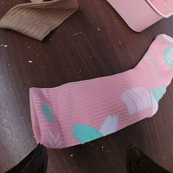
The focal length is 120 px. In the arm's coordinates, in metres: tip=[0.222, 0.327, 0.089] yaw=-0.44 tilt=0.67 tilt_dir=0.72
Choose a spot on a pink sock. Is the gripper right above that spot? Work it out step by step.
Pink sock: pixel (104, 104)
Going straight down, the gripper lands at: (76, 141)
Error right in the picture ≈ 0.044 m
Error up in the picture ≈ 0.042 m
Picture right, in the arm's axes = (cos(yaw), sin(yaw)) = (cos(-0.44), sin(-0.44)) = (0.905, -0.426)
Picture up, in the arm's axes = (-sin(yaw), cos(yaw)) = (0.426, 0.905)
Move = error right × picture right + error up × picture up = 0.044 × (0.905, -0.426) + 0.042 × (0.426, 0.905) = (0.058, 0.019) m
Target = tip + move = (0.222, 0.327) + (0.058, 0.019) = (0.280, 0.346) m
Length of the move = √(0.058² + 0.019²) = 0.061 m
Lined up (within 0.02 m)? 0.061 ≥ 0.02, so no
